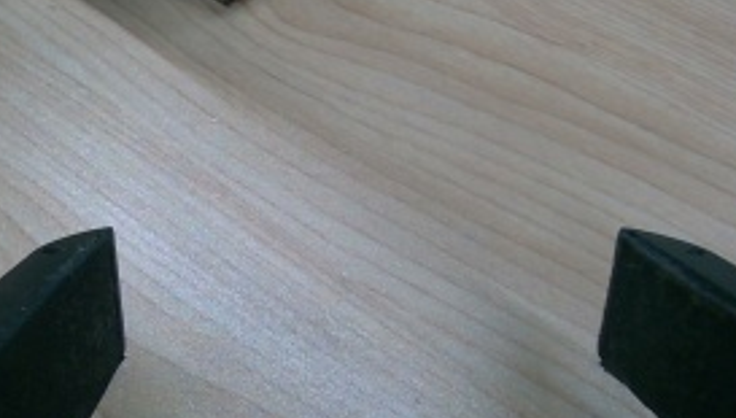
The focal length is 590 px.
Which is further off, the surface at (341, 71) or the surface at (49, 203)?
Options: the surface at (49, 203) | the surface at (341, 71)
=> the surface at (341, 71)
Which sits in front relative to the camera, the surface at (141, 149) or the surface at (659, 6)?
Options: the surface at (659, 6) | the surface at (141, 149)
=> the surface at (141, 149)
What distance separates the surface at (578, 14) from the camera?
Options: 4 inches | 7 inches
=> 7 inches
